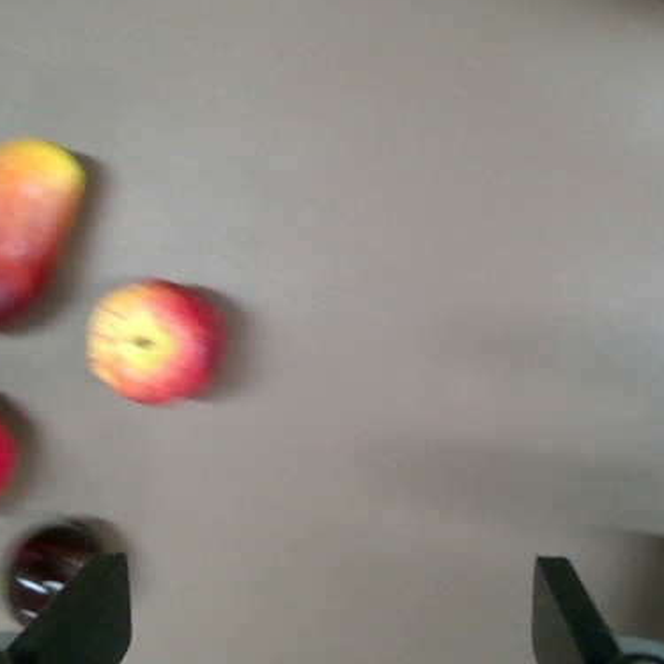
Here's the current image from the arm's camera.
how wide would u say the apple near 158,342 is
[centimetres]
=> Around 7.0 centimetres.
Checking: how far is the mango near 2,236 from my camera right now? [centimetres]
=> Around 37.3 centimetres.
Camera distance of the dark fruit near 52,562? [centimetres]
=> Around 38.5 centimetres.
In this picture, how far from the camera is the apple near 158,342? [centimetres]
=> Around 36.2 centimetres.
